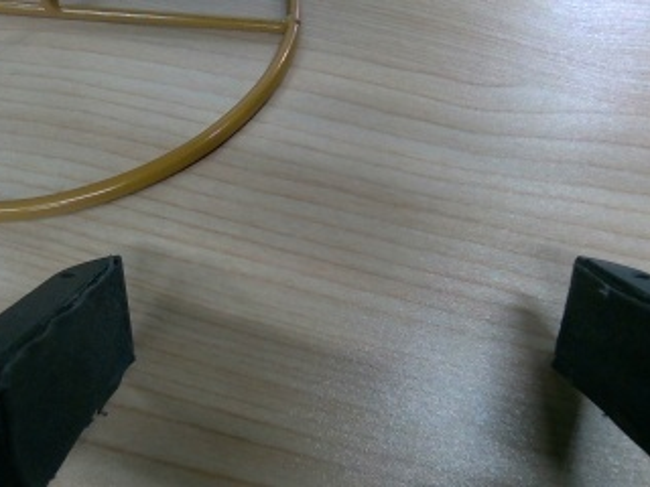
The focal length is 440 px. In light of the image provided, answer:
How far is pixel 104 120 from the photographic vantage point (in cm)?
14.8

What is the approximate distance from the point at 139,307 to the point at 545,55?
162 mm

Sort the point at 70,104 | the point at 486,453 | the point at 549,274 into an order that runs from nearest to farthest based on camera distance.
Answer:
the point at 486,453
the point at 549,274
the point at 70,104

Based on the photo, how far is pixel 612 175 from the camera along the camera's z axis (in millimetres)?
138

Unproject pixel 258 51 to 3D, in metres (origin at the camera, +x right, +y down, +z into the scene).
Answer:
(-0.025, -0.072, 0.165)

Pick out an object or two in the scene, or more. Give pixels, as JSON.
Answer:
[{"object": "gold ring", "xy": [126, 183]}]

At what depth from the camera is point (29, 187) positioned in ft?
0.44

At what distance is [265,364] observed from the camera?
0.11m

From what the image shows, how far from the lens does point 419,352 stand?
0.369 ft

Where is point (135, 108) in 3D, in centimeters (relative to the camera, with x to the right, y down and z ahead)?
(-6.7, -4.7, 15.1)

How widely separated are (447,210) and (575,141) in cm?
5.1

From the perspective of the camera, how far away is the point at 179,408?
0.09 metres

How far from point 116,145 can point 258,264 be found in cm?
6.7

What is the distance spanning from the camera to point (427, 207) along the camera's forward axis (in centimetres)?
13.2

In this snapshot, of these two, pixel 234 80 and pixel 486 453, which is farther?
pixel 234 80

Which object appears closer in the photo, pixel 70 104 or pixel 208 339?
pixel 208 339

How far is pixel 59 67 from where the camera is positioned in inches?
6.29

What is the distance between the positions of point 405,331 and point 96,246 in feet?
0.29
